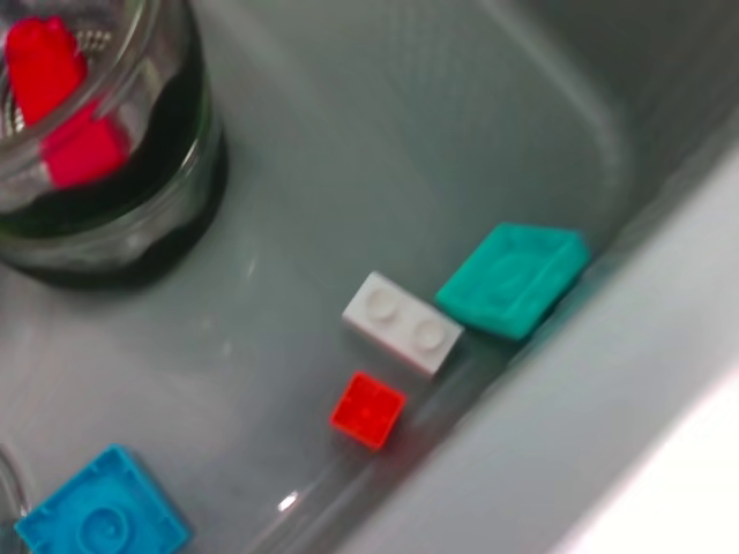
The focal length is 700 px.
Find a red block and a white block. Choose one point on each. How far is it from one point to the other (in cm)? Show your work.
Red block: at (367, 410), depth ~ 19.6 cm
White block: at (383, 312), depth ~ 20.4 cm
Gap across the image ~ 2.7 cm
Depth gap = 20.4 - 19.6 = 0.8 cm
Straight-line distance = sqrt(gap across the image**2 + depth gap**2) = sqrt(2.7**2 + 0.8**2) = 2.8 cm
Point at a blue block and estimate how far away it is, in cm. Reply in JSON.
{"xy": [111, 510], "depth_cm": 19.2}
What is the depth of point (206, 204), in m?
0.20
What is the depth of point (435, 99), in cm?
23.2
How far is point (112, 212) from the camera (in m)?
0.17
